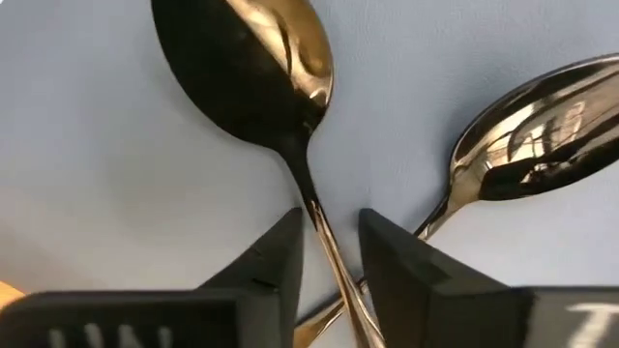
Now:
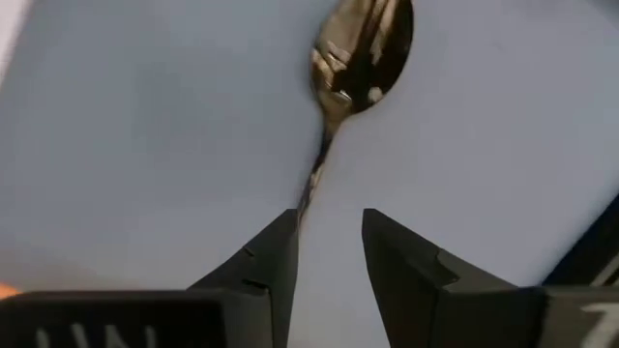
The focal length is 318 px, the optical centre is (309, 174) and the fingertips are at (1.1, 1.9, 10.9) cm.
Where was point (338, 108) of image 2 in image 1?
[466, 189]
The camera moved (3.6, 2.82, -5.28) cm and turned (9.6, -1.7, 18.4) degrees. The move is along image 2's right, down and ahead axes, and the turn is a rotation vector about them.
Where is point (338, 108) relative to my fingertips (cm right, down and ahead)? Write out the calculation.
In image 1: (466, 189)
Lens distortion: small
Without the rotation = (466, 189) rotated by (-9.6, 1.7, -18.4) degrees = (484, 189)
Parallax in x = 484 - 338 = 146 px
Pixels from centre = 484 - 309 = 175 px
Depth = (focal length * move right - pixels from centre * move ahead) / parallax = (318 * 3.6 - 175 * (-5.28)) / 146 = (1144.8 - (-924)) / 146 = 2068.8 / 146 = 14.2 cm
Right of the camera = (x - centre x) * depth / focal length = (338 - 309) * 14.2 / 318 = 1.3 cm
Down from the camera = (y - centre y) * depth / focal length = (108 - 174) * 14.2 / 318 = -2.9 cm
From the fingertips = (right, down, depth) - fingertips = (1.3, -2.9, 14.2) - (1.1, 1.9, 10.9) = (0.2, -4.8, 3.3) cm
Between the fingers? no
